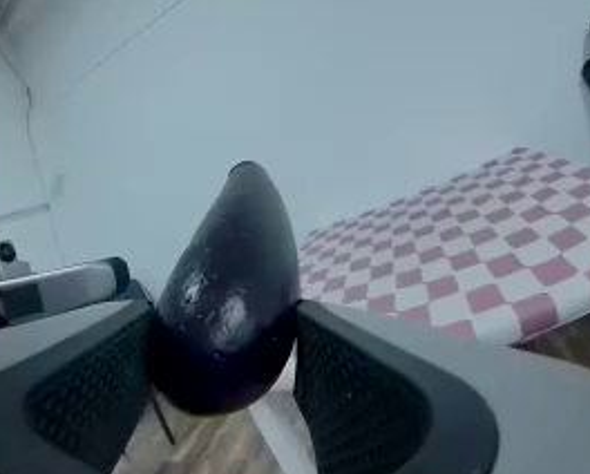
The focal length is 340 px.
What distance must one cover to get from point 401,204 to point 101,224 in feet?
5.657

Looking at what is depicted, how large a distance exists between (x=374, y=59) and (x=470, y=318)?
3.680 feet

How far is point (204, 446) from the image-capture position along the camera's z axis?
1617 millimetres

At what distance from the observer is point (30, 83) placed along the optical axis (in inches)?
68.26

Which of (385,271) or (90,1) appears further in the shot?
(90,1)

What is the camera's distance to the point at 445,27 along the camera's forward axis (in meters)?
1.184

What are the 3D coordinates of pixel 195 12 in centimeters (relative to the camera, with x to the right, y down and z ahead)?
(-46.9, -109.8, 135.8)

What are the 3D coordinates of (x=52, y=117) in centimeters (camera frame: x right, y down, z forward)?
(-161.1, -72.3, 177.2)

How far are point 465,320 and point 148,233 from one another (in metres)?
1.697

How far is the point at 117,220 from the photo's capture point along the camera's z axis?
1.880 m

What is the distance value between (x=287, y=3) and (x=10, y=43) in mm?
2120

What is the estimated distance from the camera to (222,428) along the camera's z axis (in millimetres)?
1718

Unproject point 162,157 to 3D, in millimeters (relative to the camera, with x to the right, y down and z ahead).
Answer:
(-706, -404, 1667)

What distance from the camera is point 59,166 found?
6.177ft

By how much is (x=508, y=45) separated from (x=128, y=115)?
189.8 cm

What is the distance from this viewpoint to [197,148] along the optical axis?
160.3 cm

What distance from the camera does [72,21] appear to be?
4.945 ft

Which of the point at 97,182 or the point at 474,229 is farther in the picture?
the point at 97,182

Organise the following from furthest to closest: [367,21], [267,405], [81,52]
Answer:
[81,52] → [367,21] → [267,405]

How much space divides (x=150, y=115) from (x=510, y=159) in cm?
169.7

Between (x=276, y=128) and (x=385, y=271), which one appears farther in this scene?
(x=276, y=128)

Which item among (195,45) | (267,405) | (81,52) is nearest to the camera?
(267,405)

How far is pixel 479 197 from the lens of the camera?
3.466 feet
